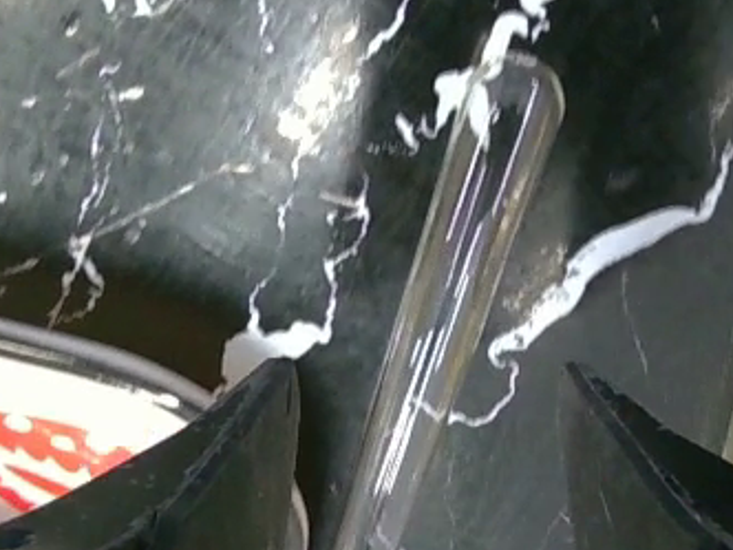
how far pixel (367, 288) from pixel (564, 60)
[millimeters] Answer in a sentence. The distance is about 57 mm.
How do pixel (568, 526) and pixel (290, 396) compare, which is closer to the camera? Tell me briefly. Pixel (290, 396), I think.
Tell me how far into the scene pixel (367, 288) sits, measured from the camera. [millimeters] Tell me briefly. 161 mm.
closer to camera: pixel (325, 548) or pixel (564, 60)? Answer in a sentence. I'd say pixel (564, 60).
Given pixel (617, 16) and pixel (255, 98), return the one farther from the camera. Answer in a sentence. The more distant is pixel (255, 98).
